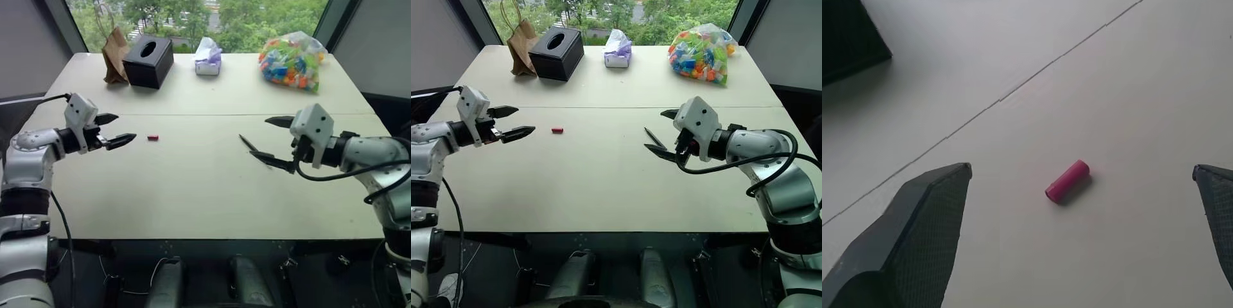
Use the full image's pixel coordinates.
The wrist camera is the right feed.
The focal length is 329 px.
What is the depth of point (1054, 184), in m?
0.21
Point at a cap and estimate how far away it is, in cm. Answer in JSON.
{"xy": [1067, 181], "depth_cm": 21.0}
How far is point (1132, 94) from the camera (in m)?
0.26
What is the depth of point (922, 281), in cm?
6.6
